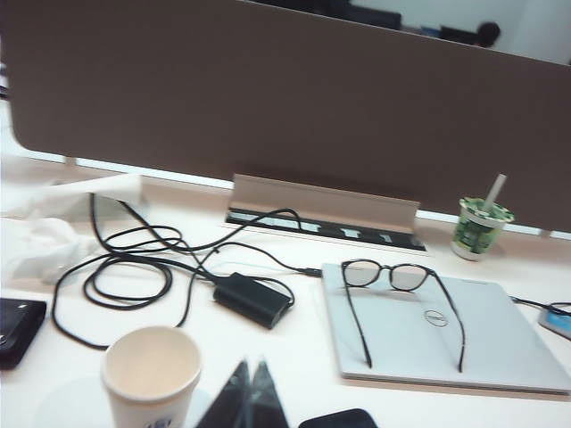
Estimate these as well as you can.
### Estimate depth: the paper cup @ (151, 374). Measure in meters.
roughly 0.346 meters

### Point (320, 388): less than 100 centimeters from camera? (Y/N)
Y

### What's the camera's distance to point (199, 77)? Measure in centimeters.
roughly 70.4 centimeters

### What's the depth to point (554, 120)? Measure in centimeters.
roughly 75.8 centimeters

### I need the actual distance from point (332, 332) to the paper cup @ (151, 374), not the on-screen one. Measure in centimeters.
roughly 23.4 centimeters

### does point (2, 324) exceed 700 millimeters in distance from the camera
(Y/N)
N

